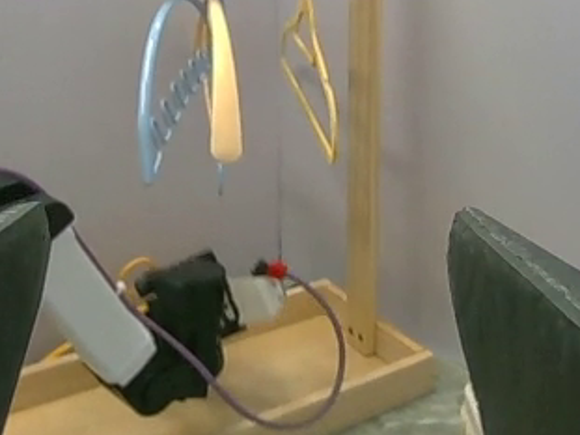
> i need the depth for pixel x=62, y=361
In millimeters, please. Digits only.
916
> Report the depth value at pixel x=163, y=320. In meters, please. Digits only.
0.727
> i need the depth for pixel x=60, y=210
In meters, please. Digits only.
0.567
